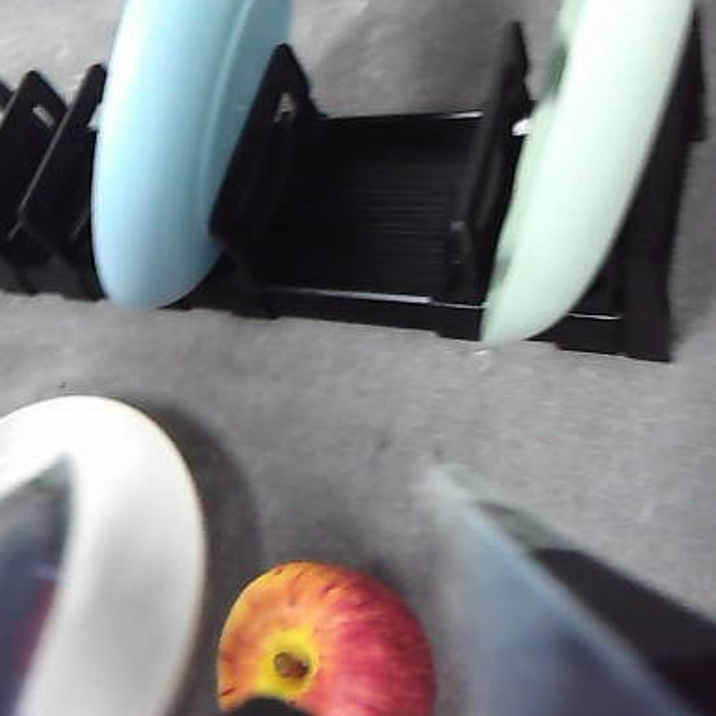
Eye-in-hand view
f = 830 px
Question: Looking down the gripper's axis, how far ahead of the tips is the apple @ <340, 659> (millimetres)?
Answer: Approximately 90 mm.

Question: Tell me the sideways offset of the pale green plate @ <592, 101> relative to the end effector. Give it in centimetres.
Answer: Maybe 8.5 cm to the right.

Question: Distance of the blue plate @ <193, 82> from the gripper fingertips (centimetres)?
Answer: 19.3 cm, roughly.

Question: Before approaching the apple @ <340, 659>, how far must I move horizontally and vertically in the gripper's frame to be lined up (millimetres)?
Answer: Move 28 mm to the right and 121 mm down.

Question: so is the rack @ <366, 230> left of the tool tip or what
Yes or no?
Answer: No

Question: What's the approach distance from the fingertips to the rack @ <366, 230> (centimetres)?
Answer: 28.9 cm more.

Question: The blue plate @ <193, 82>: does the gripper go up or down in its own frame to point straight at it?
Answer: Go up.

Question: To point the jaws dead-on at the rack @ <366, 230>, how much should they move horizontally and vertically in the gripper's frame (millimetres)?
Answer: The alignment correction needed for the rack @ <366, 230> in the gripper's own frame is 58 mm to the right and 36 mm down.

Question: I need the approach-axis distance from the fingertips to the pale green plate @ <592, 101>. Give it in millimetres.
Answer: Roughly 100 mm ahead of the tips.

